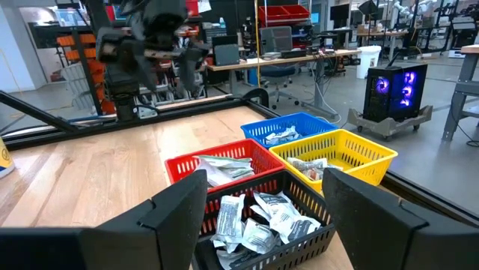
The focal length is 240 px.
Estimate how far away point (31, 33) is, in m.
4.254
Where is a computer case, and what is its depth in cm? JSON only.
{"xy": [394, 86], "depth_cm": 216.3}
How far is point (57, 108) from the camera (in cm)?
348.8
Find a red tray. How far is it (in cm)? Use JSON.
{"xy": [242, 149], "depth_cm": 42.1}
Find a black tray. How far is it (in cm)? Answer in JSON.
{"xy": [293, 253], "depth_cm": 24.0}
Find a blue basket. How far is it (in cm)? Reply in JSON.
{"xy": [310, 124], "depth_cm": 50.3}
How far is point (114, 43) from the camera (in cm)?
35.2
